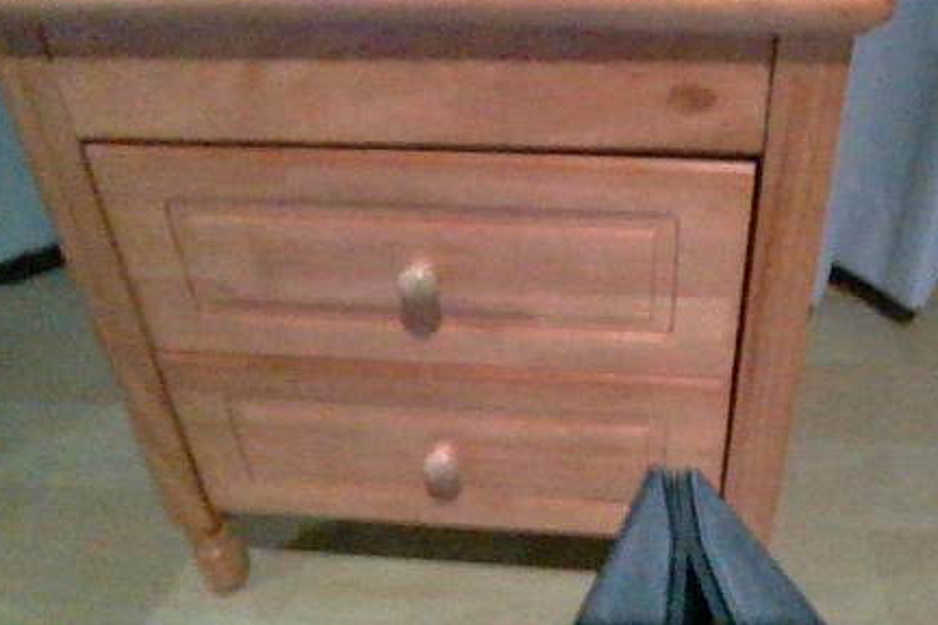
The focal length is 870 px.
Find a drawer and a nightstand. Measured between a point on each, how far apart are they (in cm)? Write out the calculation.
Drawer: at (478, 259), depth ~ 51.4 cm
Nightstand: at (439, 233), depth ~ 50.7 cm
Offset across the image ~ 2.7 cm
Depth offset = 51.4 - 50.7 = 0.7 cm
Total distance = sqrt(offset across the image**2 + depth offset**2) = sqrt(2.7**2 + 0.7**2) = 2.8 cm
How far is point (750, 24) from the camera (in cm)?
41.4
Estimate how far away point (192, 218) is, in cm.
51.8
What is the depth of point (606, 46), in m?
0.434
